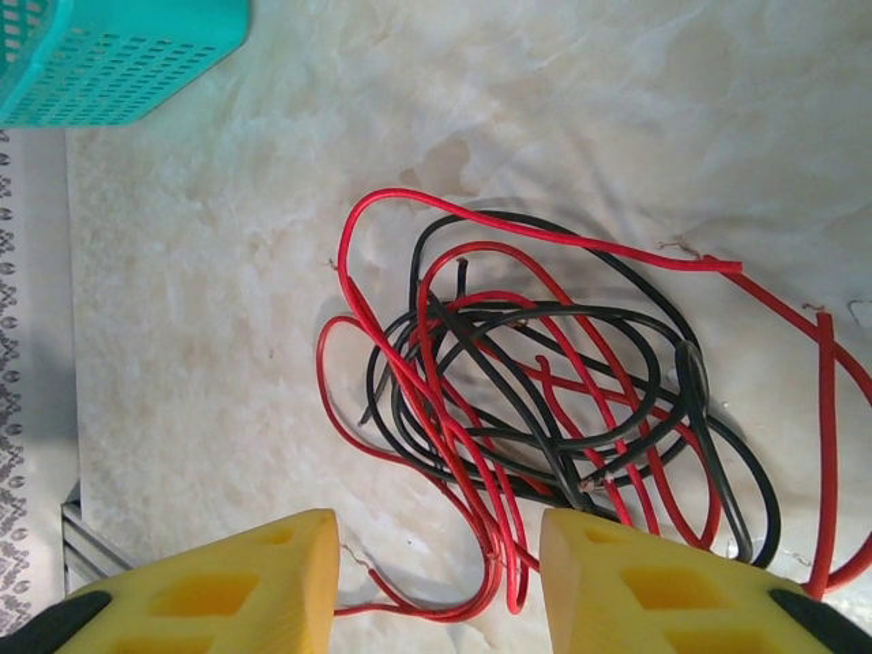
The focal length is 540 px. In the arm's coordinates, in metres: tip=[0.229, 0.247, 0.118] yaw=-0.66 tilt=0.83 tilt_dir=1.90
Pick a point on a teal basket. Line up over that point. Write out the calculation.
Teal basket: pixel (86, 61)
Going straight down, the gripper lands at: (631, 446)
Error right in the picture ~ -0.274 m
Error up in the picture ~ 0.176 m
Picture right, in the arm's axes = (cos(yaw), sin(yaw)) = (cos(-0.66), sin(-0.66)) = (0.790, -0.613)
Picture up, in the arm's axes = (-sin(yaw), cos(yaw)) = (0.613, 0.790)
Move = error right * picture right + error up * picture up = -0.274 * (0.790, -0.613) + 0.176 * (0.613, 0.790) = (-0.109, 0.307) m
Target = tip + move = (0.229, 0.247) + (-0.109, 0.307) = (0.120, 0.554) m
Length of the move = sqrt((-0.109)**2 + 0.307**2) = 0.326 m
Lined up before the move (within 0.02 m)? 0.326 >= 0.02, so no
